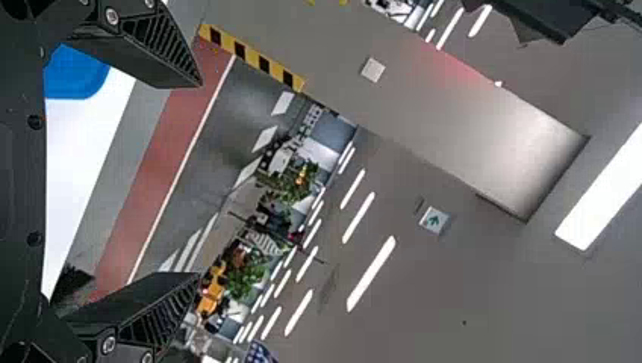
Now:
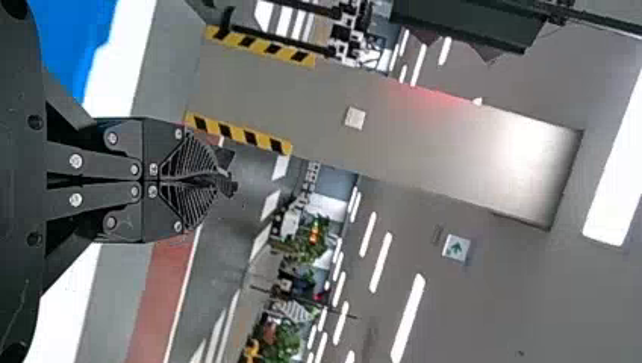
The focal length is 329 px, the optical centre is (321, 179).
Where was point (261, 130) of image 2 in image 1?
[276, 60]
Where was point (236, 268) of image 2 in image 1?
[219, 193]
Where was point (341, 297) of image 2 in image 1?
[312, 241]
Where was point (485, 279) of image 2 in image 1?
[452, 253]
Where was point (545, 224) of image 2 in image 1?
[524, 216]
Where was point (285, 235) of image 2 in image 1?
[272, 171]
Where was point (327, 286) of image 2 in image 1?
[302, 228]
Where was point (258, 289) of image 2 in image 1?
[235, 216]
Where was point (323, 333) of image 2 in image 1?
[288, 269]
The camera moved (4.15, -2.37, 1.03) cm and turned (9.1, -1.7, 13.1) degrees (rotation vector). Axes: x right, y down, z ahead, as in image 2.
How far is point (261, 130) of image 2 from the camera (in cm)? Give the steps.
Same point in image 1: (276, 60)
Lens distortion: small
With the camera's turn undone = (276, 60) rotated by (-9.1, 1.7, -13.1) degrees = (269, 128)
Parallax in x = 269 - 261 = 8 px, too small to triangulate
Depth by eye ≈ 224.1 cm
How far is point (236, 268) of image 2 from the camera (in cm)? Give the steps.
Same point in image 1: (219, 193)
Lens distortion: small
With the camera's turn undone = (219, 193) rotated by (-9.1, 1.7, -13.1) degrees = (239, 268)
Parallax in x = 239 - 236 = 3 px, too small to triangulate
Depth by eye ≈ 500.1 cm
